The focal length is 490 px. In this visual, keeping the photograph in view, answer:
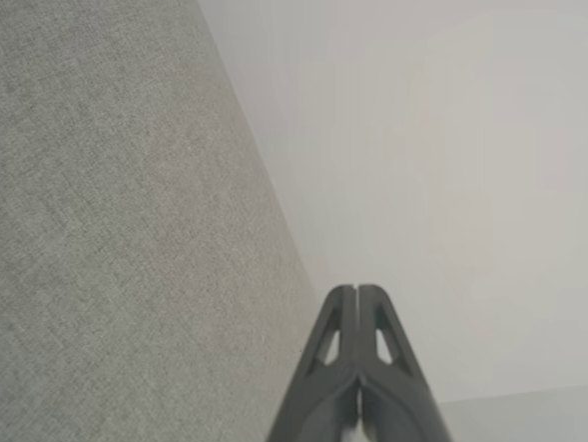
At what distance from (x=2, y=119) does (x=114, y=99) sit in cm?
6.6

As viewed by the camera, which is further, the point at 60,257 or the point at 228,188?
the point at 228,188

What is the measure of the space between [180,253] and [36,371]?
9.6cm

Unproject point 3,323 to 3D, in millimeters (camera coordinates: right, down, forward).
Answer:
(-97, 34, 175)

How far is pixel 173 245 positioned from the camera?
26.2cm

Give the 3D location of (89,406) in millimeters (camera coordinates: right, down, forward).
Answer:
(-78, 71, 198)

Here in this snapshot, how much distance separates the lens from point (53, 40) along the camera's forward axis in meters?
0.22

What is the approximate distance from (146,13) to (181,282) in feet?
0.53

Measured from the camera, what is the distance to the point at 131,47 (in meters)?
0.27

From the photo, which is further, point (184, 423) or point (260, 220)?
point (260, 220)

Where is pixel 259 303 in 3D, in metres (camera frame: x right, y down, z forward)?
(-0.023, 0.054, 0.329)

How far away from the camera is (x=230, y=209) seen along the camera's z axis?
1.068 feet

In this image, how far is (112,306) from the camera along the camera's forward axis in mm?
218

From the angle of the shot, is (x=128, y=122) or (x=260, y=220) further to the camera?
(x=260, y=220)

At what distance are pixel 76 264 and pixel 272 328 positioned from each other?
0.520 feet

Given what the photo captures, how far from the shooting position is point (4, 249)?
181mm

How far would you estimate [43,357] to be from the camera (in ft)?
0.61

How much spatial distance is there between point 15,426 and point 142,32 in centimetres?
20.9

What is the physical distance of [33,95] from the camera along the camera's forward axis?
0.666 feet

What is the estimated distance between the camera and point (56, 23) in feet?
0.73

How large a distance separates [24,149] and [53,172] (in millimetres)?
14
